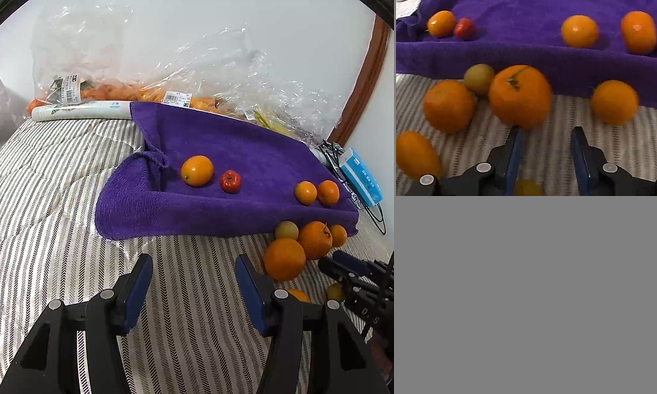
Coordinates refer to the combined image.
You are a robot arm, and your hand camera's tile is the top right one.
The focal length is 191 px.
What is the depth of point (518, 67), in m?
0.126
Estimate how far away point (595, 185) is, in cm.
7.0
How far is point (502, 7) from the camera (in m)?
0.245
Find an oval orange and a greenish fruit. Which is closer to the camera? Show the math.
Oval orange: at (416, 159), depth ≈ 9.7 cm
Greenish fruit: at (479, 78), depth ≈ 13.9 cm
Compare the depths: 9.7 < 13.9
Closer to the camera: oval orange
